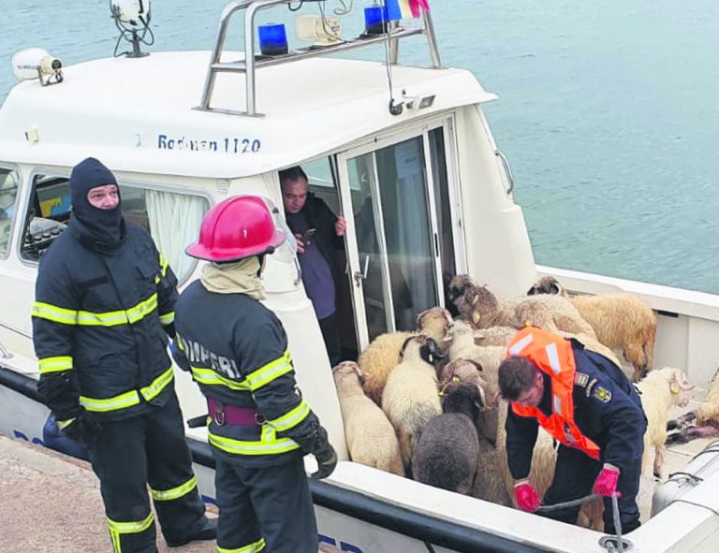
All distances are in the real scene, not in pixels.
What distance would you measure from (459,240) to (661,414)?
171cm

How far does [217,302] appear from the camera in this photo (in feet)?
11.1

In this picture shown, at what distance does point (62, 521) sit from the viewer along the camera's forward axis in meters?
4.69

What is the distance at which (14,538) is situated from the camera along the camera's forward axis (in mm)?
4587

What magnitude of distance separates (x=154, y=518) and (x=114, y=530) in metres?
0.53

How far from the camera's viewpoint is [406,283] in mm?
6004

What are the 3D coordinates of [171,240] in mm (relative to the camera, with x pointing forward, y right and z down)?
(5183, -979, -190)

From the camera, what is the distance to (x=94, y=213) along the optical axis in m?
3.76

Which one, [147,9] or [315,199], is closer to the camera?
[315,199]

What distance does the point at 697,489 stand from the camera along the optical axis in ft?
14.0

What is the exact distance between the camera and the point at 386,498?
4.49 m

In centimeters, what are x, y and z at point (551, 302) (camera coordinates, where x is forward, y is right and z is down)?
(595, 116, 16)

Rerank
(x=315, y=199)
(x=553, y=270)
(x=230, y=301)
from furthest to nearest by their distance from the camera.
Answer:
(x=553, y=270), (x=315, y=199), (x=230, y=301)

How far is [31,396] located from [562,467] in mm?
3064

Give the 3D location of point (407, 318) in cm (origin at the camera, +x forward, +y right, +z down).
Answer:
(608, 30, 26)

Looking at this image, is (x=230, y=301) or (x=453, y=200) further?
(x=453, y=200)

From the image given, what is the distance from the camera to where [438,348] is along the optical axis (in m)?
5.77

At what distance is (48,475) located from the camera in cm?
511

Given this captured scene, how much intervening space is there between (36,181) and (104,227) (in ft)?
6.97

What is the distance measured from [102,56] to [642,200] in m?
14.4

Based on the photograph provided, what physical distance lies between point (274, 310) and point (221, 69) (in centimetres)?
121

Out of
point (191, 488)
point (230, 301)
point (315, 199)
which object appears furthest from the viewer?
point (315, 199)

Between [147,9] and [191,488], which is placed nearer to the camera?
[191,488]
